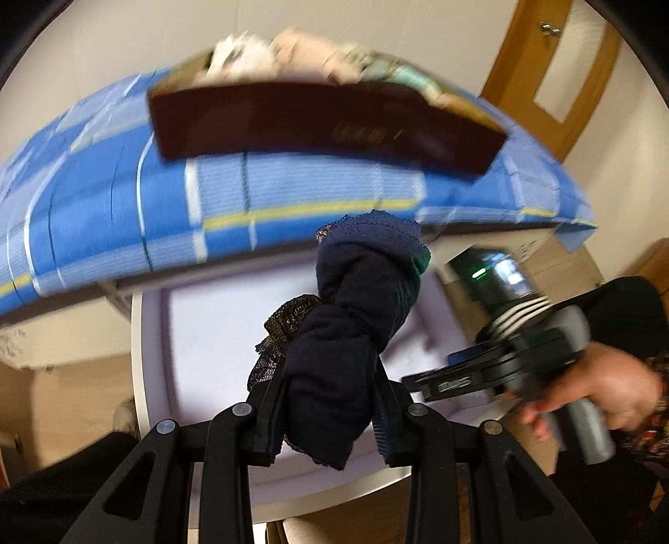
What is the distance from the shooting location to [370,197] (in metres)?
0.172

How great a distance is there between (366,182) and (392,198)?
0.076ft

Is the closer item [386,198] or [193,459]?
[193,459]

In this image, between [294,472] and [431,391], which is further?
[294,472]

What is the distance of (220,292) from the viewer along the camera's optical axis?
37.7cm

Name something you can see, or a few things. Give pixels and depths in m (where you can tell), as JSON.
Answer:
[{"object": "wooden door", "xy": [556, 67]}, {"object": "dark red box", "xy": [318, 126], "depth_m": 0.134}, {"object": "white drawer", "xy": [151, 335], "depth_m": 0.299}, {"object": "blue checked cloth", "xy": [126, 209], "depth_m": 0.124}]

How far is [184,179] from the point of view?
0.135 meters

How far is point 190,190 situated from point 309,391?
0.453 feet

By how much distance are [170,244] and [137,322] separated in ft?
0.707

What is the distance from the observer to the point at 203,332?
345 mm

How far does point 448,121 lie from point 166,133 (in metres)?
0.182

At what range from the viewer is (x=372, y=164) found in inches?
6.63

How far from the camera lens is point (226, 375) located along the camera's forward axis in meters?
0.322

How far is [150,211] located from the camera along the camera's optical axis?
0.131 metres

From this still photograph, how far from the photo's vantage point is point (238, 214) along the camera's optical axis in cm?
15.1

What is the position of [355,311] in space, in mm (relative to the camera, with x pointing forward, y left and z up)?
(98, -10, -8)

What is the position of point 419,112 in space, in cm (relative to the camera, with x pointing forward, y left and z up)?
(12.9, -5.7, 11.3)

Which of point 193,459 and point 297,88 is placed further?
point 297,88
